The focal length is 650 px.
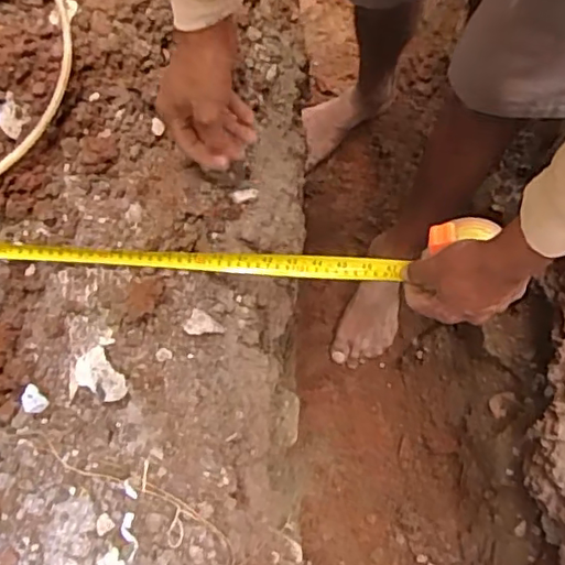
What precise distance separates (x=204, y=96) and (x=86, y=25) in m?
0.267

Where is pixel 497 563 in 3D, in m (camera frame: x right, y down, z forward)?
(0.284, 0.371, 0.859)

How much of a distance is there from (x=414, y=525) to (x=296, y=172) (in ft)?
1.818

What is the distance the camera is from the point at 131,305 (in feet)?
2.118

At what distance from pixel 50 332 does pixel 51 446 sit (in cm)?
11.6

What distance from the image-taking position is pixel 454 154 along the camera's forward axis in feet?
2.626

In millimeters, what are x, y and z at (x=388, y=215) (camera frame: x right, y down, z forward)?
(184, -117, 1119)

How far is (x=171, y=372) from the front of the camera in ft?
2.098

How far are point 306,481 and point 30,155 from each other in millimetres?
601

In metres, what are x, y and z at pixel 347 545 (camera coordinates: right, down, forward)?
(0.097, 0.388, 0.963)

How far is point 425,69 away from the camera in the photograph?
1130 mm

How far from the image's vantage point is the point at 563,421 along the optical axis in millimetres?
702

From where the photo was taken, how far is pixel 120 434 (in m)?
0.622

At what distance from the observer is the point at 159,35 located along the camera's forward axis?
71.5 centimetres

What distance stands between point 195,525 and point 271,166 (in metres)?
0.382

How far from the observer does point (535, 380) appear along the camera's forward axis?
0.857 m

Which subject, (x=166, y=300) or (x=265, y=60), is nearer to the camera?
(x=166, y=300)

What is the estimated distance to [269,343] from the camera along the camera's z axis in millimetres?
747

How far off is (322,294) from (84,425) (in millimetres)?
554
